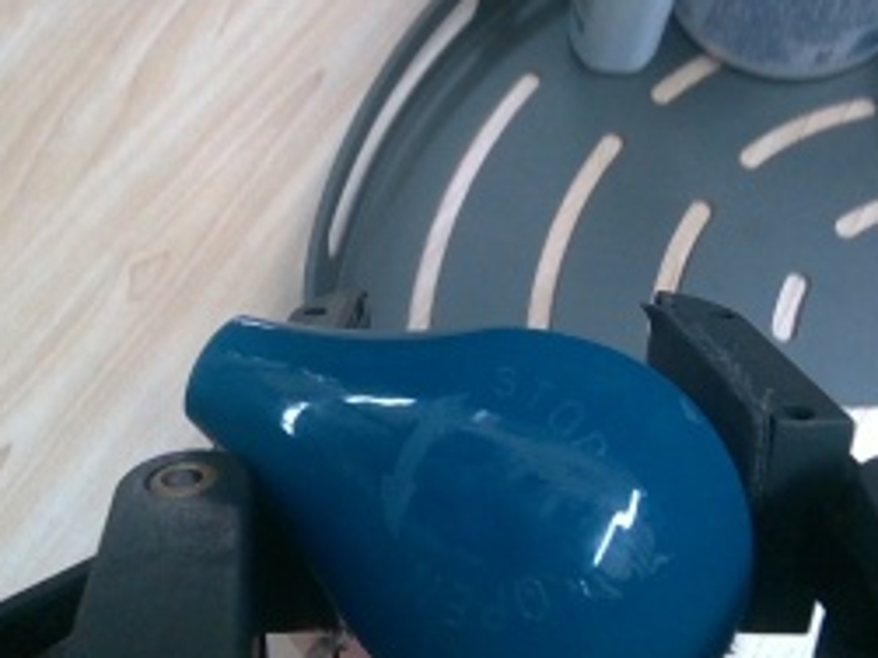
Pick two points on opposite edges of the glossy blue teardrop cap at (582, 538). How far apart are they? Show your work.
Actual span ≈ 4.7 cm
Edge pixels: (287, 528), (752, 545)
Span in the image = √((752 - 287)² + (545 - 528)²) = 465 px
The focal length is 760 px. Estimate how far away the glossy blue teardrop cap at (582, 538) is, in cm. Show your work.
Depth = focal length · actual span / span in the image = 760 · 4.7 / 465 = 7.7 cm
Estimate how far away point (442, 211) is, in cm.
27.3
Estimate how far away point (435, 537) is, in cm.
7.2
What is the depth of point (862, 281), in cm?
25.5
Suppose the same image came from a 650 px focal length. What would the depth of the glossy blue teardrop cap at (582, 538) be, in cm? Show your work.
Depth = focal length · actual span / span in the image = 650 · 4.7 / 465 = 6.6 cm
